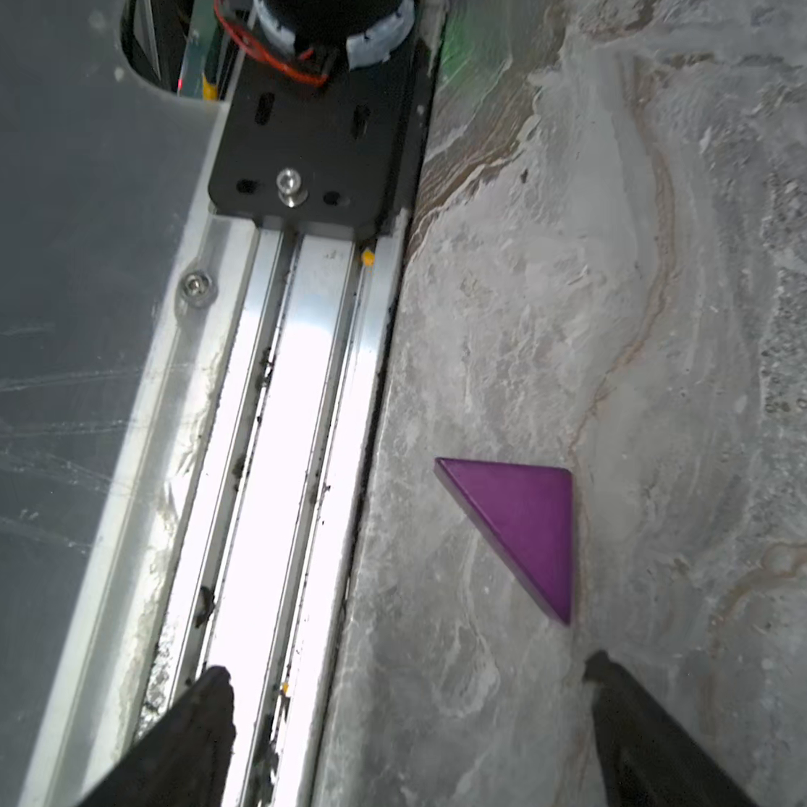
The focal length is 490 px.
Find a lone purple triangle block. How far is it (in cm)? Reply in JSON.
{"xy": [524, 531], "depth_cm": 14.5}
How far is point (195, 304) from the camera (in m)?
0.189
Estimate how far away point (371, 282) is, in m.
0.192
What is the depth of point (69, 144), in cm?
20.6
